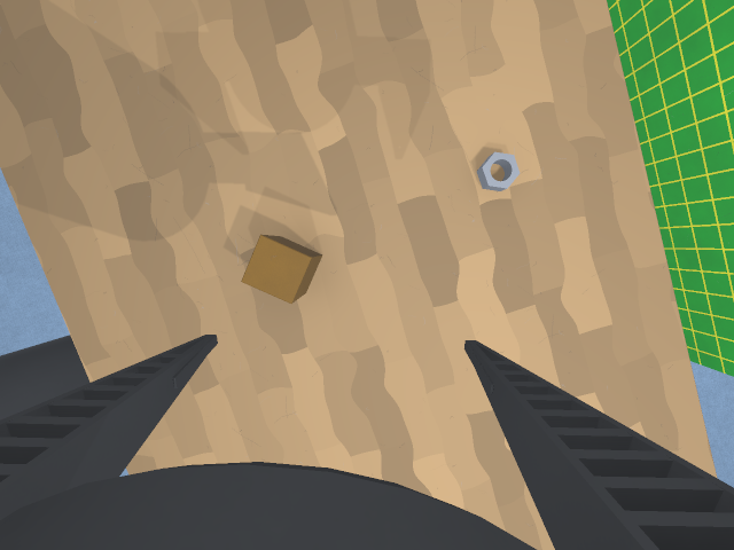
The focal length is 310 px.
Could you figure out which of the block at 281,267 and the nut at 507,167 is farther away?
the nut
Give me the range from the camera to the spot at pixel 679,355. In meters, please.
0.267 meters
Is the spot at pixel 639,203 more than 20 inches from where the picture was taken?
no
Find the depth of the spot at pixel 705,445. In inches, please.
10.8 inches
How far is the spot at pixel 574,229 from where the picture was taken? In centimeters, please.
25.8 centimeters
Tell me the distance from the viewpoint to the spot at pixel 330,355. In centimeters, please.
27.1 centimeters
